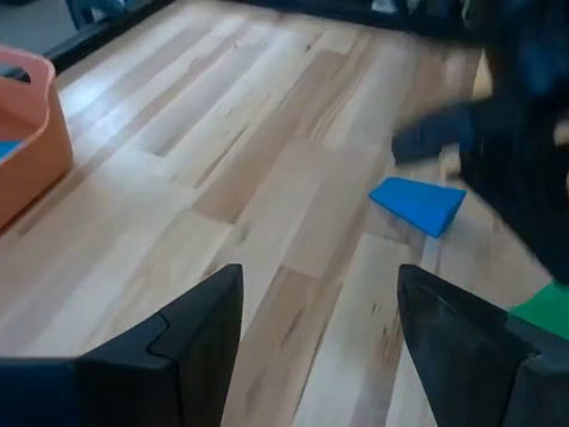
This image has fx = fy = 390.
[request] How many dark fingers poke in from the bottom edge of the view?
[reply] There are two.
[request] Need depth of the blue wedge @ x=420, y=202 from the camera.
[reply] 271 mm
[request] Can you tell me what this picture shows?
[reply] A wooden tabletop seen from between two dark gripper fingers, with a blue block, part of an orange basket, a bit of something green, and a blurry dark shape on the right.
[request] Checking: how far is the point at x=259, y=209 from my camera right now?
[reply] 289 mm
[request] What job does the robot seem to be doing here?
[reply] Apparently picking up or sorting blocks
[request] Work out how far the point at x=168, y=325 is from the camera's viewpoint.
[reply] 69 mm
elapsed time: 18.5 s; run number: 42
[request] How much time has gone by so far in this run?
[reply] 18.5 seconds
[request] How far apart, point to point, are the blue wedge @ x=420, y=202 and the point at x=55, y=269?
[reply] 252 mm
